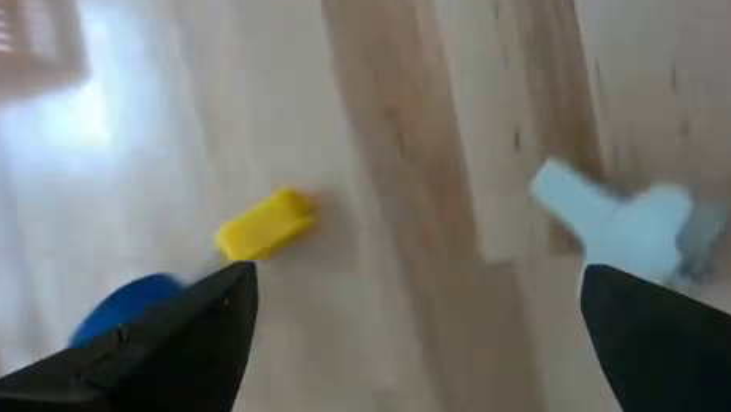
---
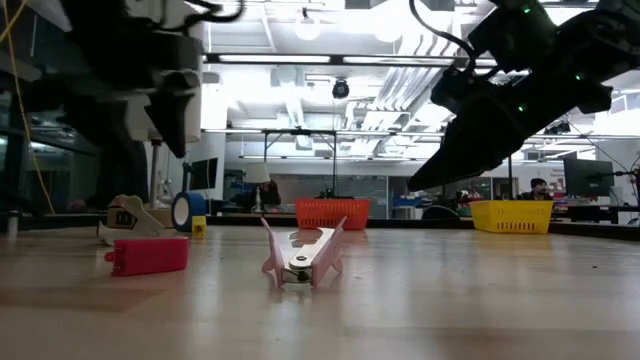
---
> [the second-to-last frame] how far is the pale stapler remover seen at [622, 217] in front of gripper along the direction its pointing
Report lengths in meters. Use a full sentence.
Measured along the approach axis, the fingertips are short of the pale stapler remover seen at [622, 217] by 0.025 meters.
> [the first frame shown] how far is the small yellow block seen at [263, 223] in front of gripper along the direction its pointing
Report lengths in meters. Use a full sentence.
The forward distance from the fingertips along the approach axis to the small yellow block seen at [263, 223] is 0.089 meters.
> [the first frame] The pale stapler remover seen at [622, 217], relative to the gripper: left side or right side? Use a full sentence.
Aligning the TCP with the pale stapler remover seen at [622, 217] requires a shift to the right.
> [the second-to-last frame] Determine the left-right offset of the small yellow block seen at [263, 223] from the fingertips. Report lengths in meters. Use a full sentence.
The TCP must translate sideways to align with the small yellow block seen at [263, 223], by 0.054 meters to the left.
